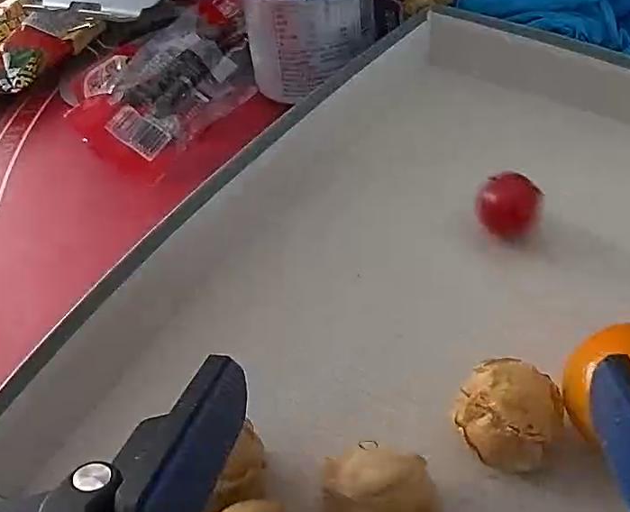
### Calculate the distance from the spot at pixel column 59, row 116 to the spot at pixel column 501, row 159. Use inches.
Looks like 9.8in.

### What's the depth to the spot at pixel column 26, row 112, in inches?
12.3in.

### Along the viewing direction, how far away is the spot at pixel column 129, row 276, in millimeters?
It's roughly 162mm from the lens.

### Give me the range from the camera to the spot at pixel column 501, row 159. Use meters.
Depth: 0.219m.

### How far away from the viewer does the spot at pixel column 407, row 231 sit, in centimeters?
Roughly 19.8cm from the viewpoint.

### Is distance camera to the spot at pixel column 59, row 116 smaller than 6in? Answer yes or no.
No

